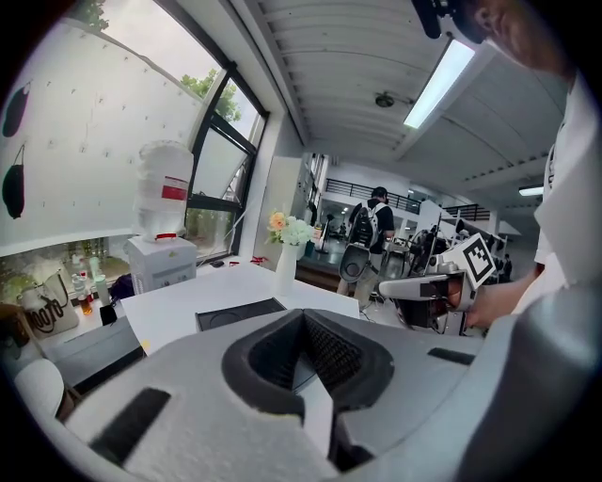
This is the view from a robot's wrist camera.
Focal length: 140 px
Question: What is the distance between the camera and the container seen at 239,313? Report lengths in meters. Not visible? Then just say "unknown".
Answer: About 0.35 m.

